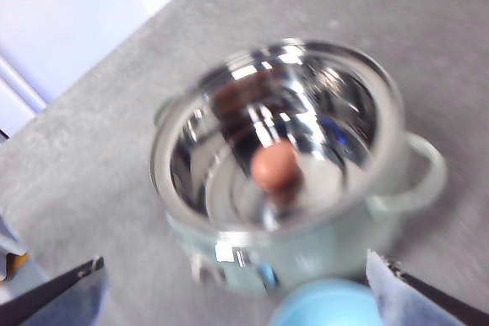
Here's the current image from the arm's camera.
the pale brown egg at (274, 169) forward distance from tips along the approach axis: 25.2 cm.
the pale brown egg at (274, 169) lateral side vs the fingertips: Right.
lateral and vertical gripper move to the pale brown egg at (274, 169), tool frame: Right 3.4 cm; down 4.4 cm.
